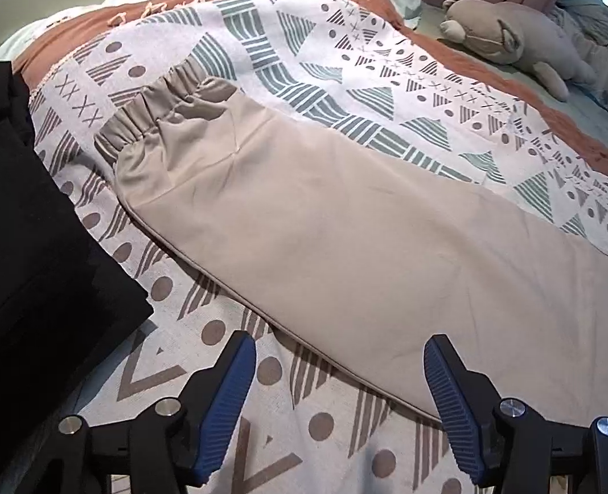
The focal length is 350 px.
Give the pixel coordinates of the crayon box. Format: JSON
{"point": null}

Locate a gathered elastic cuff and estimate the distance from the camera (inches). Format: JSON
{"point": [151, 109], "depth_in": 10.0}

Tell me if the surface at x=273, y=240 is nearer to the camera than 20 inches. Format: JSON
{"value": true}

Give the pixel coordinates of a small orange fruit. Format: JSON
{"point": null}

